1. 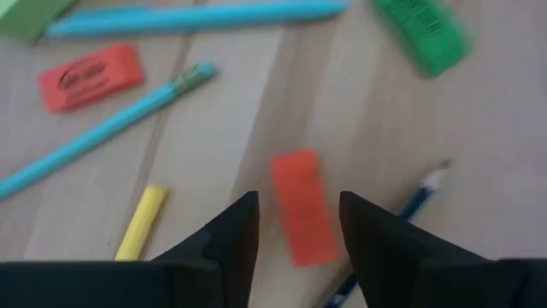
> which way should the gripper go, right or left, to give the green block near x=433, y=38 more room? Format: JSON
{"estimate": "left"}
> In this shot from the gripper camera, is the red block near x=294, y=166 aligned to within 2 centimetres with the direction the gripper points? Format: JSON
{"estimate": true}
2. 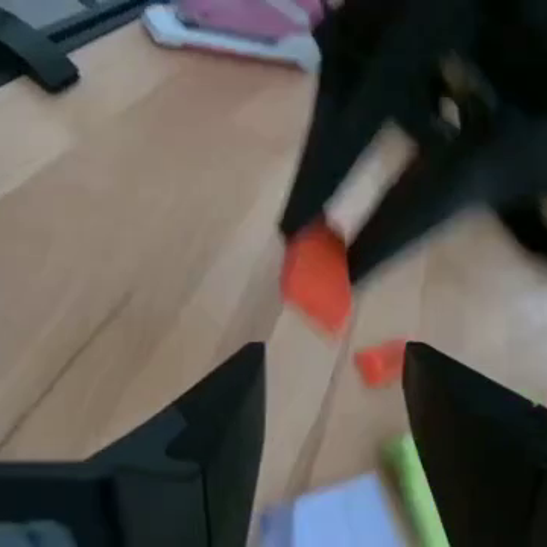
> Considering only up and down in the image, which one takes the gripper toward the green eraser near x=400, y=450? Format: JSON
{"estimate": "down"}
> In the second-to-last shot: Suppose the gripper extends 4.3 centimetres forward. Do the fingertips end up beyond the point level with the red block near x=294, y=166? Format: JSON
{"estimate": true}
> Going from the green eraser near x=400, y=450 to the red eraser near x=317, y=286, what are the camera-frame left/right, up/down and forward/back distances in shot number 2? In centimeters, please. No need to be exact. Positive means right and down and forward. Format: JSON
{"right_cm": -5, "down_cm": -9, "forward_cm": -13}
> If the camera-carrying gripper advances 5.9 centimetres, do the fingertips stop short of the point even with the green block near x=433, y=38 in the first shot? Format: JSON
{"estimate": false}
